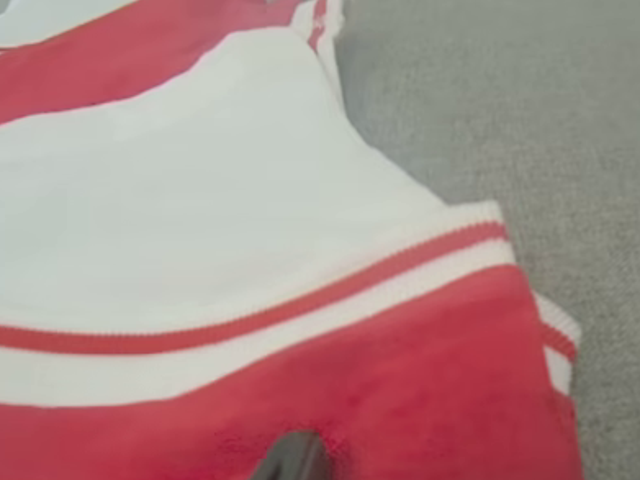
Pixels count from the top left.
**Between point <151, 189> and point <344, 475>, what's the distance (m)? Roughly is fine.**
0.09

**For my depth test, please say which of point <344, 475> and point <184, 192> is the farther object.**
point <184, 192>

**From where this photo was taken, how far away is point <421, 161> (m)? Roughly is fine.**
0.18

